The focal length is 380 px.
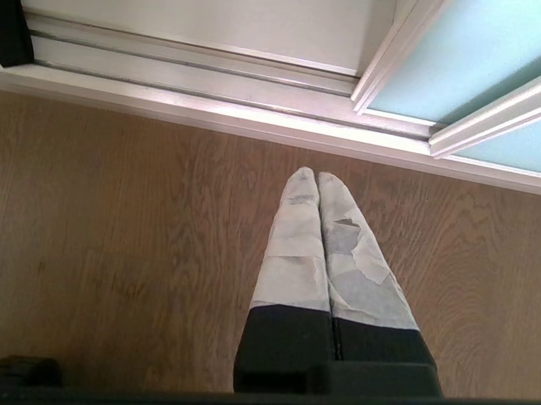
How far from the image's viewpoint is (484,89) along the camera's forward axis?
386 millimetres

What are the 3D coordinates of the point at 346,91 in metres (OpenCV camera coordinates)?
(0.113, -0.163, 0.547)

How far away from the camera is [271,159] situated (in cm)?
61.7

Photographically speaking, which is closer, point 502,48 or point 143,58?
point 502,48

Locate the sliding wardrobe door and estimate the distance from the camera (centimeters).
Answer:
[487, 55], 31.7 centimeters

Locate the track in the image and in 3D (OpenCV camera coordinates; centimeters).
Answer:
(197,90), at (-10.6, -16.3, 54.8)

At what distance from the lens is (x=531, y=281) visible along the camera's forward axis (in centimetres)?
61.5

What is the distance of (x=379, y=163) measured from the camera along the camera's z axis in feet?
2.020

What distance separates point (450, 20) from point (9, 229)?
2.219ft

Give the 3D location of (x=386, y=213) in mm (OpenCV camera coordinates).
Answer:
(194, 18, 614)

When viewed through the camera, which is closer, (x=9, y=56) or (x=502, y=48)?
(x=502, y=48)

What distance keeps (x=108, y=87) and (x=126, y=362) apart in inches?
16.93

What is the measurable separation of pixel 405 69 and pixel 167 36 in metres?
0.354

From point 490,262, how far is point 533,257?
7.7 cm

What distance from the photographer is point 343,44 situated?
0.544 metres

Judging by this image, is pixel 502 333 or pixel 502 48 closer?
pixel 502 48

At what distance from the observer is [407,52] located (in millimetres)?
335

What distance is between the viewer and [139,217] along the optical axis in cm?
61.3

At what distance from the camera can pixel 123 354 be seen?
0.604m
